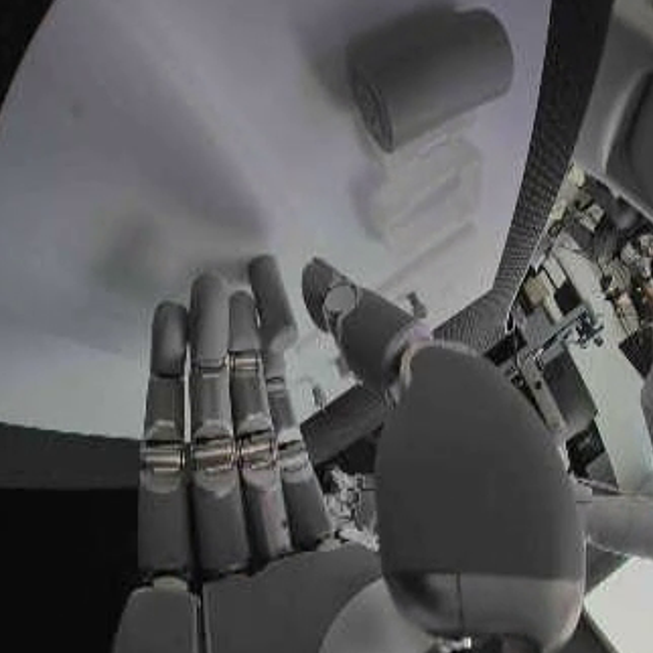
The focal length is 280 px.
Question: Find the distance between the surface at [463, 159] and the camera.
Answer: About 146 millimeters.

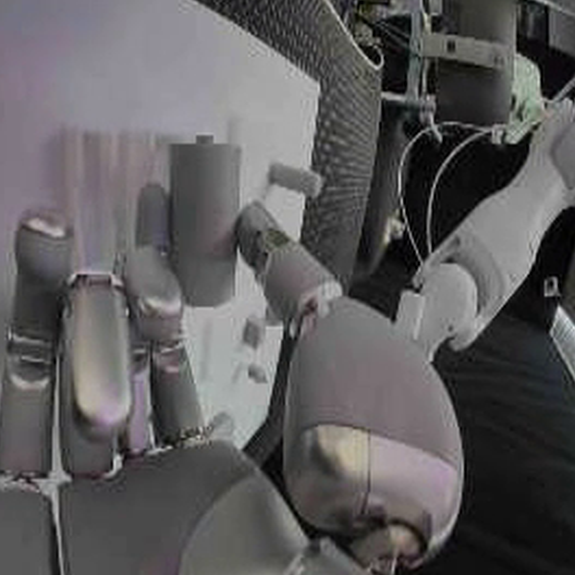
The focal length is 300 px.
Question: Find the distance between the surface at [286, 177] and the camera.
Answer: About 228 millimeters.

